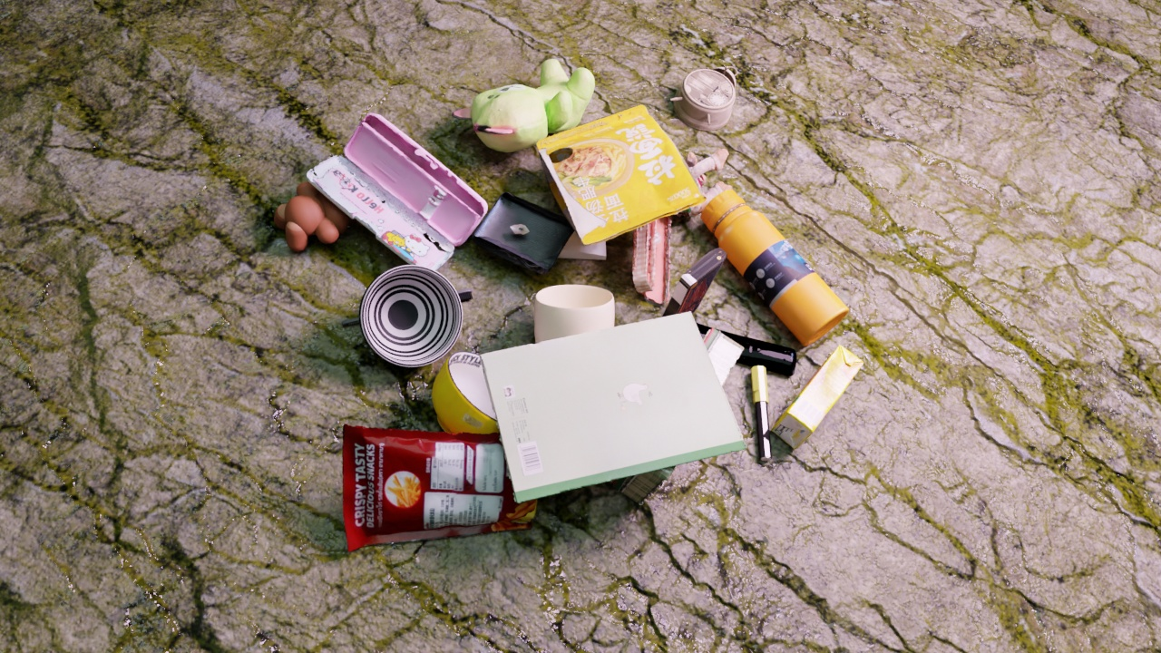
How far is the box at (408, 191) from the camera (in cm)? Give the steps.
Edges: (344, 147), (463, 243)
Actual size across the line of sight ≈ 19.8 cm
Apparent size = √((463 - 344)² + (243 - 147)²) = 153 px
Focal length ≈ 830 px
Distance from the camera = focal length × actual size / apparent size = 830 × 19.8 / 153 = 107.4 cm
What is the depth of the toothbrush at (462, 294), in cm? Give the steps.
Edges: (343, 326), (473, 294)
Actual size across the line of sight ≈ 16.8 cm
Apparent size = √((473 - 343)² + (326 - 294)²) = 134 px
Distance from the camera = focal length × actual size / apparent size = 830 × 16.8 / 134 = 104.1 cm
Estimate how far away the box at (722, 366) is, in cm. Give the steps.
Edges: (727, 337), (632, 500)
Actual size across the line of sight ≈ 22.1 cm
Apparent size = √((727 - 632)² + (500 - 337)²) = 189 px
Distance from the camera = focal length × actual size / apparent size = 830 × 22.1 / 189 = 97.1 cm
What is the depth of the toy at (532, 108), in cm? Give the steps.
Edges: (476, 135), (593, 75)
Actual size across the line of sight ≈ 18.6 cm
Apparent size = √((593 - 476)² + (135 - 75)²) = 131 px
Distance from the camera = focal length × actual size / apparent size = 830 × 18.6 / 131 = 117.8 cm
